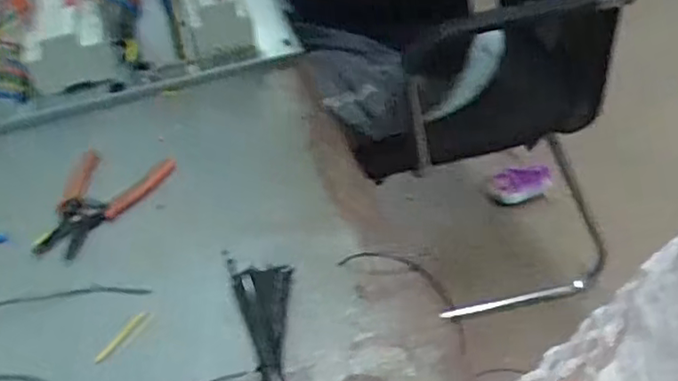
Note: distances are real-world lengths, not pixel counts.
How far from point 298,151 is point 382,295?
0.231 m

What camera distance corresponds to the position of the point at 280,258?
1.797ft

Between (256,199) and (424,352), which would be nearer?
(424,352)

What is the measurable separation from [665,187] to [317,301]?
3.348 feet

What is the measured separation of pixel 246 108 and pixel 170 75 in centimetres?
12.6

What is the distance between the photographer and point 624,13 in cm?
96.1

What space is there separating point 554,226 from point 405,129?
0.475 m

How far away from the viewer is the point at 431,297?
514 mm

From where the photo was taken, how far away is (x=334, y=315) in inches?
20.08

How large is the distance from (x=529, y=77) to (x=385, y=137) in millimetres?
311

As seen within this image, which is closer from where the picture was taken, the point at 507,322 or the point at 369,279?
the point at 369,279

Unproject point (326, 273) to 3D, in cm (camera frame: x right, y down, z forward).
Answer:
(-1.0, 7.1, 54.4)

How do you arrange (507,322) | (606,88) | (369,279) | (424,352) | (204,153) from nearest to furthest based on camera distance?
1. (424,352)
2. (369,279)
3. (204,153)
4. (606,88)
5. (507,322)

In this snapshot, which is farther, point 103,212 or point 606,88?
point 606,88

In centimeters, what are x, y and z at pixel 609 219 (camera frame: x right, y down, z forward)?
(55.3, 5.9, 129.3)

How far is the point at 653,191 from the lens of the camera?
1.278m

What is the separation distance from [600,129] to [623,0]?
26.3 cm

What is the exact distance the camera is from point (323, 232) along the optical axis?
1.907 feet

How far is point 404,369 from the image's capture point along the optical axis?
0.465 m

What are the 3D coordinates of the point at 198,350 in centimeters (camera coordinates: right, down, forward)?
(-11.2, 12.8, 50.8)

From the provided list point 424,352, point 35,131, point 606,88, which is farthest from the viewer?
point 606,88

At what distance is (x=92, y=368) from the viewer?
495 millimetres

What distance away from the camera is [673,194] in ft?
4.225
